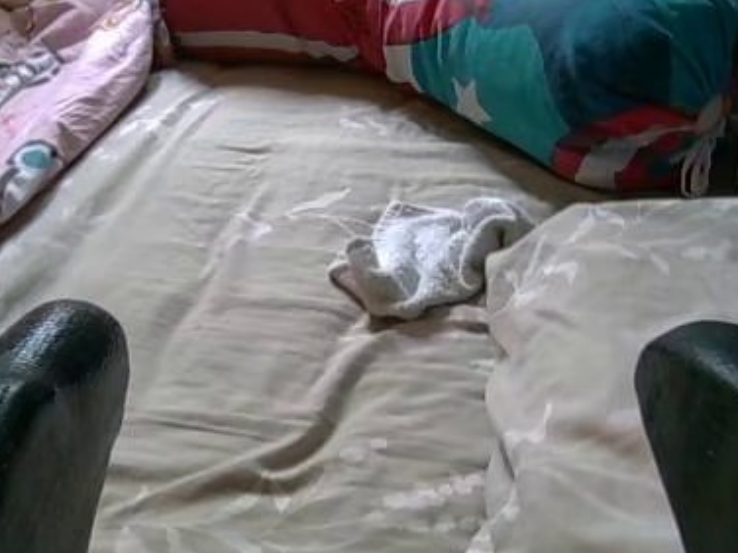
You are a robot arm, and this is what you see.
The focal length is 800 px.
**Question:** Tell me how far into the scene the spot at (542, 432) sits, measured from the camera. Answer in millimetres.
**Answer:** That's 397mm.

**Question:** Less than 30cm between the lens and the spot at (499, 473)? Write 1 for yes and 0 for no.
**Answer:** 0

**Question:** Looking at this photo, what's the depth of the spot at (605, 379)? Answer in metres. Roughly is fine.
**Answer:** About 0.41m.

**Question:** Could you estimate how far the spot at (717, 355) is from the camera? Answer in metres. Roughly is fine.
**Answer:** I'd say 0.09m.

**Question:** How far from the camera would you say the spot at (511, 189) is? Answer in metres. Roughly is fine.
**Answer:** The depth is 0.78m.

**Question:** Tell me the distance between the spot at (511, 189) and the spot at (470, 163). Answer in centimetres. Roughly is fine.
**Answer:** That's roughly 7cm.

